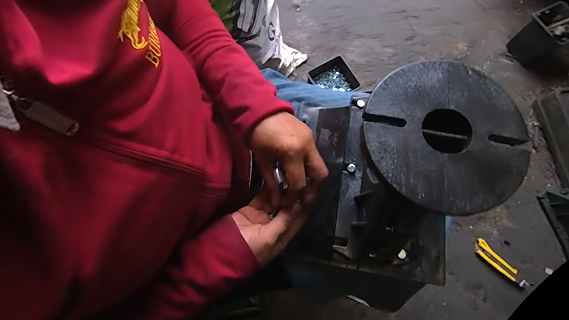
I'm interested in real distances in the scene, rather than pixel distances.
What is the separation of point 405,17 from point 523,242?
853 mm

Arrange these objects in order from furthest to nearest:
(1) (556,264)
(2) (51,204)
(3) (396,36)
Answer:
(3) (396,36) > (1) (556,264) > (2) (51,204)

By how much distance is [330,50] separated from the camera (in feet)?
3.247

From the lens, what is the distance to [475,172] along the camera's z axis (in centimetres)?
18.9

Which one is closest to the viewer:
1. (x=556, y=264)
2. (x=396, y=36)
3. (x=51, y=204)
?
(x=51, y=204)

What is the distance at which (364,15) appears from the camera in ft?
3.403

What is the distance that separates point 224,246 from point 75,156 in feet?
0.544

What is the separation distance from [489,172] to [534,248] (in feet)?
2.922

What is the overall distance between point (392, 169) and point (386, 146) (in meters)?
0.017

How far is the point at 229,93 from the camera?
1.002ft

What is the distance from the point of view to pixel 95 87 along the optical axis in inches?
7.38

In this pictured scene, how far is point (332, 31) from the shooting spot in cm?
101.8

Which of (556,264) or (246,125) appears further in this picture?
(556,264)

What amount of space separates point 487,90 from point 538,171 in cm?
96.4

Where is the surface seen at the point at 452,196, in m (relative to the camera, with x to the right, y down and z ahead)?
(0.114, 0.025, 0.184)

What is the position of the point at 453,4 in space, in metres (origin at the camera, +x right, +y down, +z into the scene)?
(0.647, -0.596, 1.039)

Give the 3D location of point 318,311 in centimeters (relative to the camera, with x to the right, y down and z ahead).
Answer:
(9.2, 41.1, 73.3)

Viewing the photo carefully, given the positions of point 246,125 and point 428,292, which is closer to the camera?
point 246,125

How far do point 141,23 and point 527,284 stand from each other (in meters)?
1.062

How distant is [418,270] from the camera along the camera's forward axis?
0.362 meters

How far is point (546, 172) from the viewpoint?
874 mm

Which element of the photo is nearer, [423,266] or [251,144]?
[251,144]

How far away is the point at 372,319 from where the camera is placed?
72.3 cm
